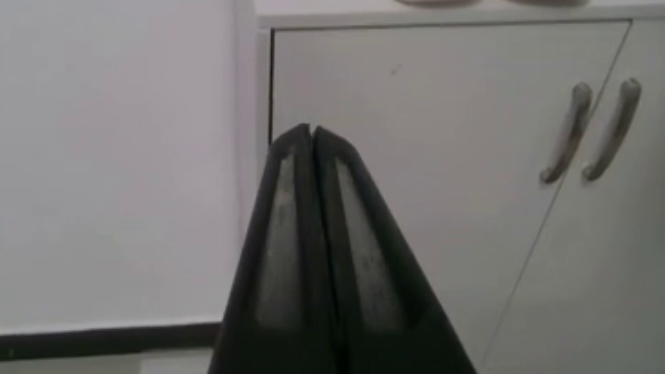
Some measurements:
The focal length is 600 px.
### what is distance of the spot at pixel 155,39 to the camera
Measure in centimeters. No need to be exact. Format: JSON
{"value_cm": 55}

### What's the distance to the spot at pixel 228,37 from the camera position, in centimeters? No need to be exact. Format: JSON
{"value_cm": 56}

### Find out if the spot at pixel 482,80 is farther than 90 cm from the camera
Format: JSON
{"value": false}

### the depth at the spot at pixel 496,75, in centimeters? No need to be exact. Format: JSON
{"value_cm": 37}

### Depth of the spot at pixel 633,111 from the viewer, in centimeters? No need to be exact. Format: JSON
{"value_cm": 40}

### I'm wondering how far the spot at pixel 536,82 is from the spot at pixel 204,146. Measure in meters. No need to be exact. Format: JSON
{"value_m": 0.37}

